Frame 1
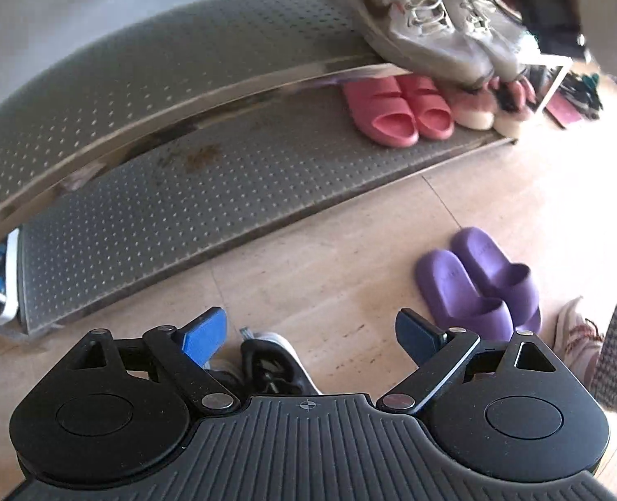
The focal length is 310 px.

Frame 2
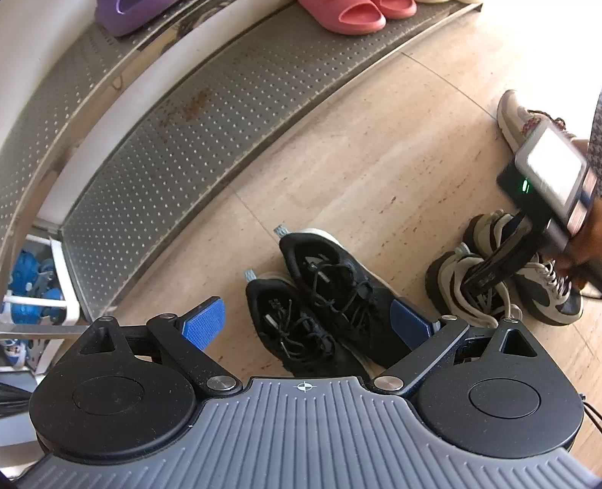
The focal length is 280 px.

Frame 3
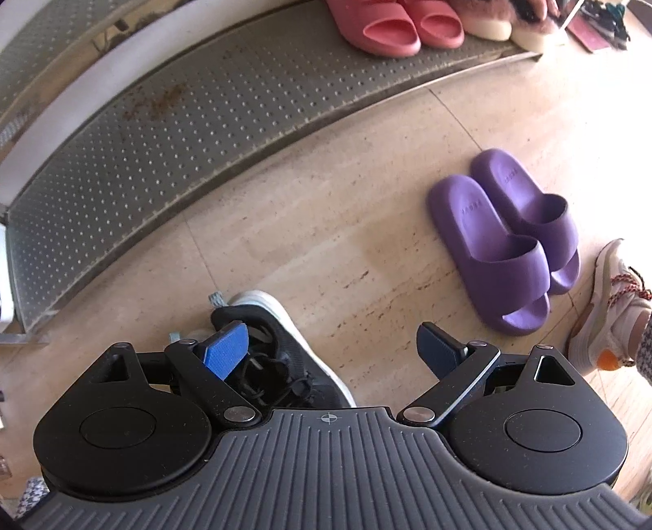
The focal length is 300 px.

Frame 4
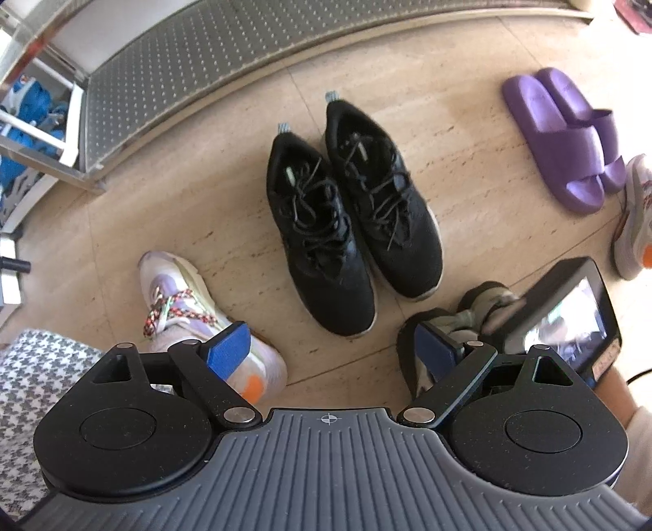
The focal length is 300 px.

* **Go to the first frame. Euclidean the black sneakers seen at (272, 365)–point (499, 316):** 35.5 centimeters
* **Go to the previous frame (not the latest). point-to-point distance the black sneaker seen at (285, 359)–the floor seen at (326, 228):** 19.5 centimeters
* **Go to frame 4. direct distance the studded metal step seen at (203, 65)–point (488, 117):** 47.9 centimeters
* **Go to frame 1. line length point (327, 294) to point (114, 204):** 43.6 centimeters
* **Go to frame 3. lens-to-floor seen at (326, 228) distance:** 42.3 centimeters
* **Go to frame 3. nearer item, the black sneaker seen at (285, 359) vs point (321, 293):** the black sneaker seen at (285, 359)
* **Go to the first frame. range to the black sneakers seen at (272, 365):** 37.8 centimeters
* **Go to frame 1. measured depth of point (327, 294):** 51.1 centimeters
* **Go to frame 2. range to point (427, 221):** 42.6 centimeters
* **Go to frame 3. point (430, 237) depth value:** 42.3 centimeters
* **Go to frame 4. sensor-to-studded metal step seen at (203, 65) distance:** 40.5 centimeters
